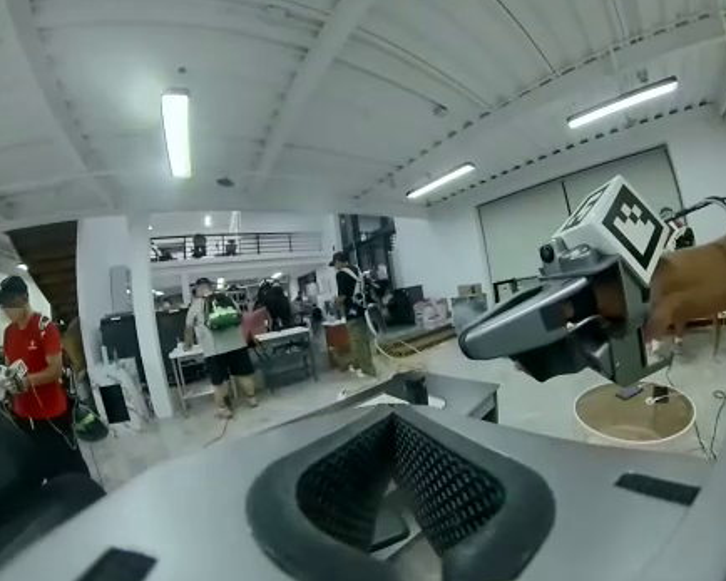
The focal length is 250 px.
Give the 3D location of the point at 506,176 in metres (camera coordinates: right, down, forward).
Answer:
(2.538, -2.048, 3.844)

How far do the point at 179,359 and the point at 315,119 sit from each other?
3.322m

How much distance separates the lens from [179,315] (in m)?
3.143

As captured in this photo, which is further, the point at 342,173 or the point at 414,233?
the point at 414,233

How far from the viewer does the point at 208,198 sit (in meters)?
3.204

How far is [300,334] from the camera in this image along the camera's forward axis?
12.229 feet

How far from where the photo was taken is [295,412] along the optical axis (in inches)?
103.72

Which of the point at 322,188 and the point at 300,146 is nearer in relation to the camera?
the point at 300,146

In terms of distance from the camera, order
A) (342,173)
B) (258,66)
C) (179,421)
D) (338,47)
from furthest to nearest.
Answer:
(342,173)
(179,421)
(258,66)
(338,47)

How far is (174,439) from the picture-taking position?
2099 mm

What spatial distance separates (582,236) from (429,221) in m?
5.523

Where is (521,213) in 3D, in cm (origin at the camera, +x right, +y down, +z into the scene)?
(283.5, -138.8, 391.4)

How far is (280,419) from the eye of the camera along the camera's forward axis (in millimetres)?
2497

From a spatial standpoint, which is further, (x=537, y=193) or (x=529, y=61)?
(x=537, y=193)

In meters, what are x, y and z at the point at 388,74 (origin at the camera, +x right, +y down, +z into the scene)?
(0.174, -1.752, 1.649)

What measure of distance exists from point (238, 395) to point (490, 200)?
5.238m

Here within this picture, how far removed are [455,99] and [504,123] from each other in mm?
603

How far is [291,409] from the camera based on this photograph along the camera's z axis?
2.739m

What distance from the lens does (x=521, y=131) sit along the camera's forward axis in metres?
2.513

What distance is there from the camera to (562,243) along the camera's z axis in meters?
0.200

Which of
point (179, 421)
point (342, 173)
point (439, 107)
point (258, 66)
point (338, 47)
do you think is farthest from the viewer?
point (342, 173)

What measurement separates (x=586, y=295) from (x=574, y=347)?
0.055m

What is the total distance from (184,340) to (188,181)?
201.5cm
